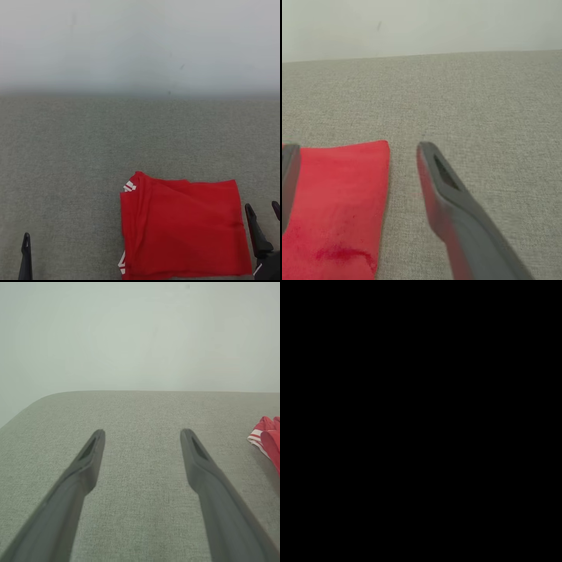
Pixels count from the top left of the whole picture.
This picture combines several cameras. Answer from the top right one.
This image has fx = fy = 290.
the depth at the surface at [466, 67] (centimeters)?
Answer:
roughly 37.7 cm
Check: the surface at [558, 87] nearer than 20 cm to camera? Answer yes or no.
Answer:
no
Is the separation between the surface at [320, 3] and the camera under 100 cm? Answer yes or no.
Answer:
yes
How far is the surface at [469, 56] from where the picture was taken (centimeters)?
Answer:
roughly 41.8 cm
